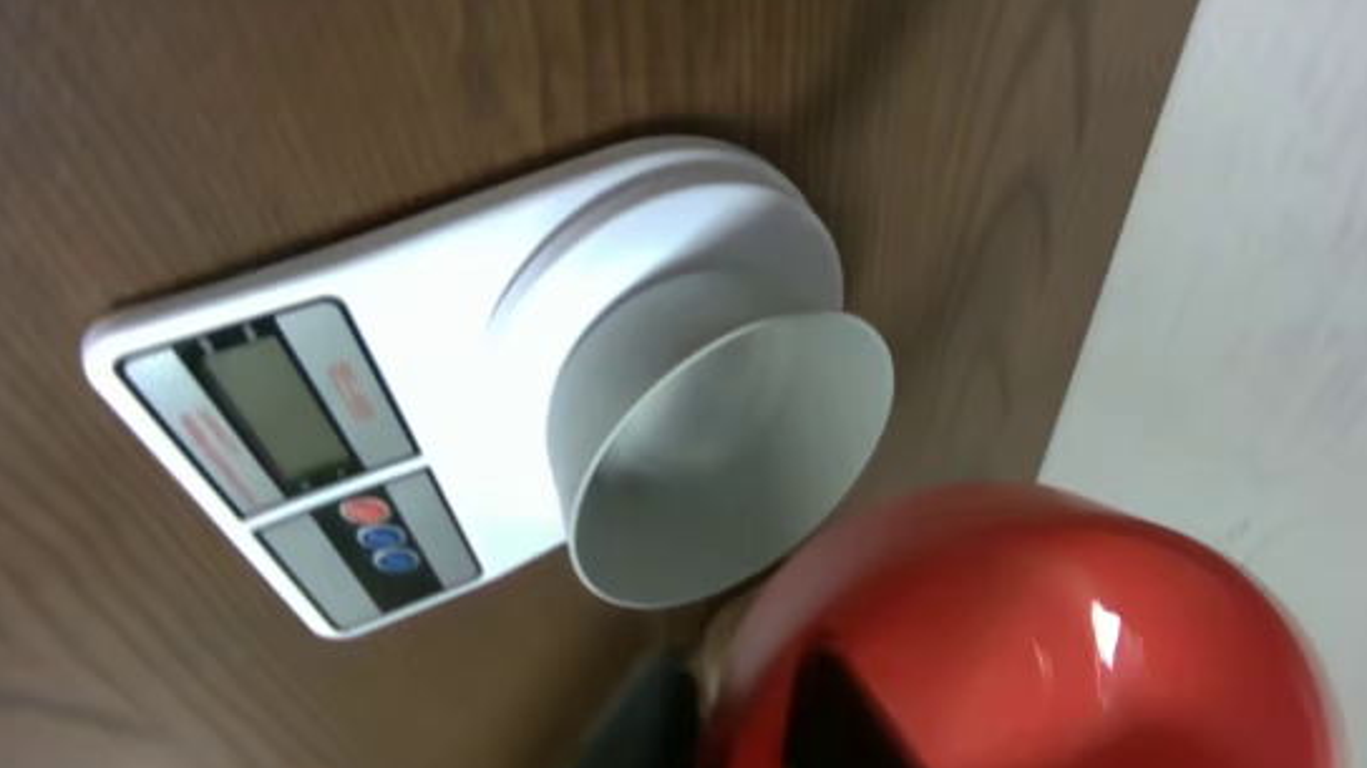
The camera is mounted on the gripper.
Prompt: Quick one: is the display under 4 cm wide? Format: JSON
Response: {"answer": true}

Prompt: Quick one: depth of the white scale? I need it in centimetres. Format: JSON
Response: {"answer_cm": 25}

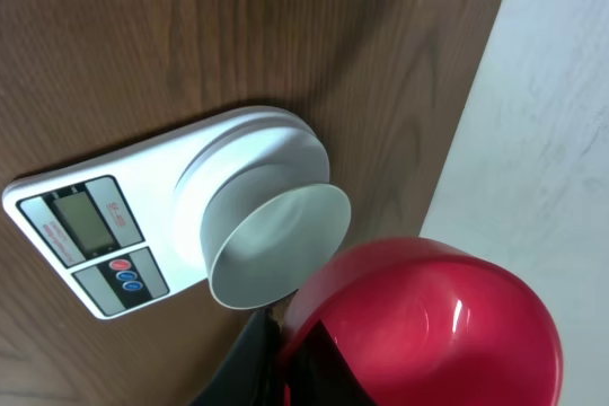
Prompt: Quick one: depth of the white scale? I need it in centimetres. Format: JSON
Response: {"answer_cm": 25}

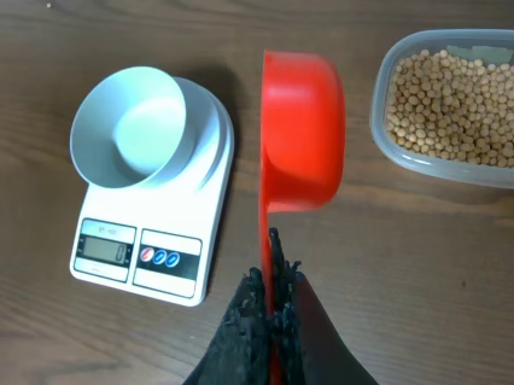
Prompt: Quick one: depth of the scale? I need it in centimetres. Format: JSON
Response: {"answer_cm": 39}

